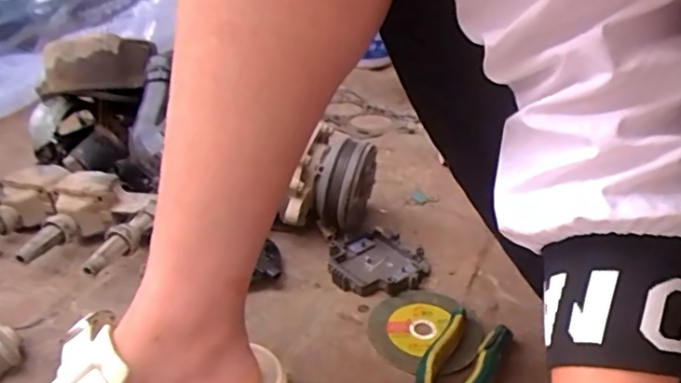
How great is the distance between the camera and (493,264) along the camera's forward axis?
23.88 inches

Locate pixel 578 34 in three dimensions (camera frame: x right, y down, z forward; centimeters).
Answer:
(10.3, -6.7, 25.0)

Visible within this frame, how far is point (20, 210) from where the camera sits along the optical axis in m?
0.61

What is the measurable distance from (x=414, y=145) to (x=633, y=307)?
0.64 metres

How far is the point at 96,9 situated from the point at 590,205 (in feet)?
4.52

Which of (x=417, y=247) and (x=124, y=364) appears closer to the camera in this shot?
(x=124, y=364)

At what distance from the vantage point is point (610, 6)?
24.4 centimetres

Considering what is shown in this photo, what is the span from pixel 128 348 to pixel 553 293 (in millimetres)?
249

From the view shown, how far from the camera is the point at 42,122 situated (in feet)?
2.36

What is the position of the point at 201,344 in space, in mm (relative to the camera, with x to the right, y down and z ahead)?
(-91, 100, 361)

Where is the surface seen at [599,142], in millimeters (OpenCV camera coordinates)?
(114, -21, 252)

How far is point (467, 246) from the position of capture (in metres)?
0.63

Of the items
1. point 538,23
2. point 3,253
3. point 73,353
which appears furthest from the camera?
point 3,253

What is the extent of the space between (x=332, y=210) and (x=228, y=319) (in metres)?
0.25

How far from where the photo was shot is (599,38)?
0.24 m

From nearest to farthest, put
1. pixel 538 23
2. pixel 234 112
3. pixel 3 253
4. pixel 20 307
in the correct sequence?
pixel 538 23
pixel 234 112
pixel 20 307
pixel 3 253

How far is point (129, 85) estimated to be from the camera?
2.156ft

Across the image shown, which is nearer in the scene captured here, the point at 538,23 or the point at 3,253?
the point at 538,23

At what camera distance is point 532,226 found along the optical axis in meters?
0.27

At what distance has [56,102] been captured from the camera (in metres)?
0.71

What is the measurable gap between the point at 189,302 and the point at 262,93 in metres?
0.14

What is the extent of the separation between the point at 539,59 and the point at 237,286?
221 mm

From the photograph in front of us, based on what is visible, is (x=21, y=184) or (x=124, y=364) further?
(x=21, y=184)
